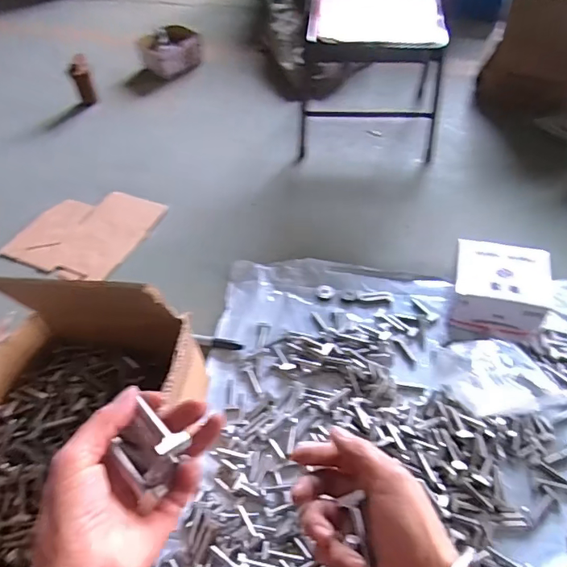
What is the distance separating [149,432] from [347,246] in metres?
0.74

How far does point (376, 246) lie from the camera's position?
980 mm

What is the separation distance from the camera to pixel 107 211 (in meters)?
1.09

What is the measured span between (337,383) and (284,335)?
0.13 meters

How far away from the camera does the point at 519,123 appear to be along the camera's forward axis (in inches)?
48.71

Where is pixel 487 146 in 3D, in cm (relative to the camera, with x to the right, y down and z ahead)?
(49.2, -33.1, 115.4)

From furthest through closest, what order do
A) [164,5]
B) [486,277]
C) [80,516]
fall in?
1. [164,5]
2. [486,277]
3. [80,516]

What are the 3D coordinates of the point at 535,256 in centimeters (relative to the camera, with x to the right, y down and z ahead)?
(42.6, -4.6, 81.1)

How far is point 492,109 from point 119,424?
50.80 inches

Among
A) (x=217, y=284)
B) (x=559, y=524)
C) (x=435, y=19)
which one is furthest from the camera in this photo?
(x=435, y=19)

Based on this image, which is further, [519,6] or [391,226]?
[519,6]

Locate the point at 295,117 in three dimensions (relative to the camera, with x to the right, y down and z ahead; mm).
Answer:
(30, -429, 1234)

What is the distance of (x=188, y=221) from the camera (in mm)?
1058

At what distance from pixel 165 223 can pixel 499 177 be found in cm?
78.1

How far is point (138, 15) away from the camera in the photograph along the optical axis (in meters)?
2.17

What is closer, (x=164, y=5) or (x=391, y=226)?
(x=391, y=226)

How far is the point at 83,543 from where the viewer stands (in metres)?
0.25

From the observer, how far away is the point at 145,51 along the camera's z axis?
4.882 feet

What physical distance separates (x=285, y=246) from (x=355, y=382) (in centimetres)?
36.4

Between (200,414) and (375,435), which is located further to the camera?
(375,435)

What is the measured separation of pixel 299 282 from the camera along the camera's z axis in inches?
35.96

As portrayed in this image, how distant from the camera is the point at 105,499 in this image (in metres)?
0.28

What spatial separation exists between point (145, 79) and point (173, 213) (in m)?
0.65
